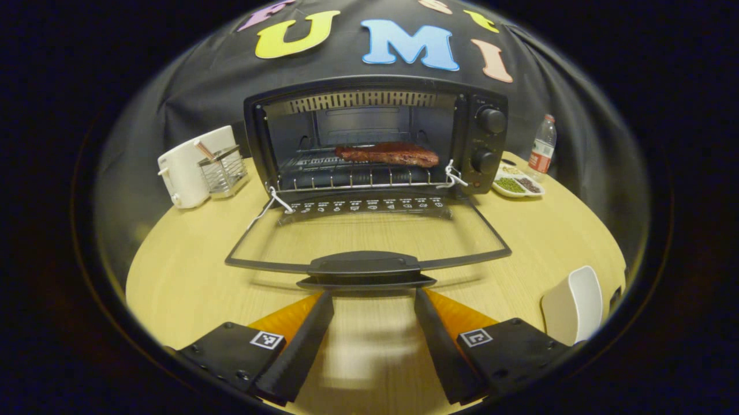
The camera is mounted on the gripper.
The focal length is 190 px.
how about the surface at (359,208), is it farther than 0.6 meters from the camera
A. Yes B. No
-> B.
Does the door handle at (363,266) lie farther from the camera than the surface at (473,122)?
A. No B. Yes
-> A.
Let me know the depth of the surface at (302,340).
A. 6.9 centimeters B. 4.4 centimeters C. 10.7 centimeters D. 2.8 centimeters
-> A.
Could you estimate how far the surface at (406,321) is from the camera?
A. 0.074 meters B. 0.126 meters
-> B.
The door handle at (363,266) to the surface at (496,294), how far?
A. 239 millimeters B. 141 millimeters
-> B.
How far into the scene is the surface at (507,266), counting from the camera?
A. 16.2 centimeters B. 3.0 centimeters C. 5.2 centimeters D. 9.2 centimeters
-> A.
